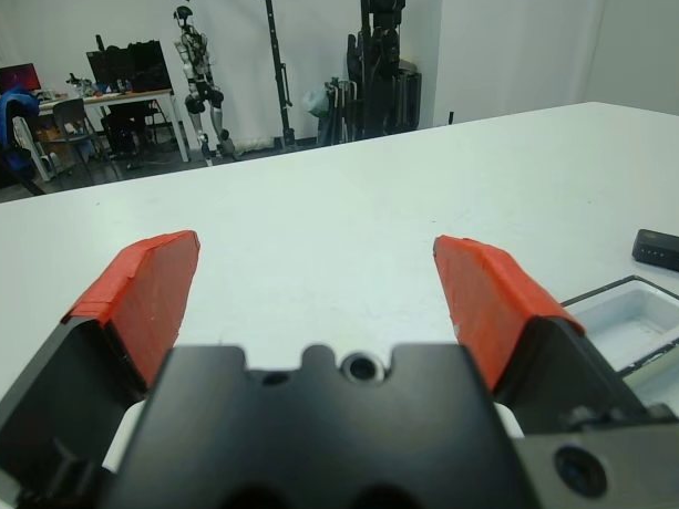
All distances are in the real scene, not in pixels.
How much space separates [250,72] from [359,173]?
2616mm

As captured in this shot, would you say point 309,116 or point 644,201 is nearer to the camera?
point 644,201

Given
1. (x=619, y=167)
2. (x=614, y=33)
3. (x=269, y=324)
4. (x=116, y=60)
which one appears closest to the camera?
(x=269, y=324)

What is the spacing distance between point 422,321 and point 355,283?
0.061 m

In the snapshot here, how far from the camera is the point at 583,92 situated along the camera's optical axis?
88.45 inches

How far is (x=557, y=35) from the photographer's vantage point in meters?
2.081

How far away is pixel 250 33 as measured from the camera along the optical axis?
251.6 centimetres

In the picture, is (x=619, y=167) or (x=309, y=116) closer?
(x=619, y=167)

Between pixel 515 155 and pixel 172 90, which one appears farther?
pixel 172 90

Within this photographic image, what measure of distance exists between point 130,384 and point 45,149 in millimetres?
3372

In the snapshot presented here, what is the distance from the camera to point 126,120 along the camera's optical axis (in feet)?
9.065

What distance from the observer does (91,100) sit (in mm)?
2374

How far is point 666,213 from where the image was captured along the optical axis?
0.351 meters

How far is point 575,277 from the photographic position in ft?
0.849

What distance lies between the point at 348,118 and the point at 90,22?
7.410 feet

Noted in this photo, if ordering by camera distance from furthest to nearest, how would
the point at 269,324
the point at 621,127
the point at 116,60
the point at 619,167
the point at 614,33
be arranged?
the point at 116,60 → the point at 614,33 → the point at 621,127 → the point at 619,167 → the point at 269,324

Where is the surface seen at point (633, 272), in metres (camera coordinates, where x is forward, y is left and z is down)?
(0.263, -0.223, 0.014)

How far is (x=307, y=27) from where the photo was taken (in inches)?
101.54

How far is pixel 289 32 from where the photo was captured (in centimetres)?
256.9

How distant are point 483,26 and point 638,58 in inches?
32.84

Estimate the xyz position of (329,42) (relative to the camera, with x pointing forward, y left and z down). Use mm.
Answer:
(2657, 81, -1637)

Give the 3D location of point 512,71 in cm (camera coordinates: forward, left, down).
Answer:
(217.0, -106.1, -112.7)

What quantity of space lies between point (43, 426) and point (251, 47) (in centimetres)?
303.1
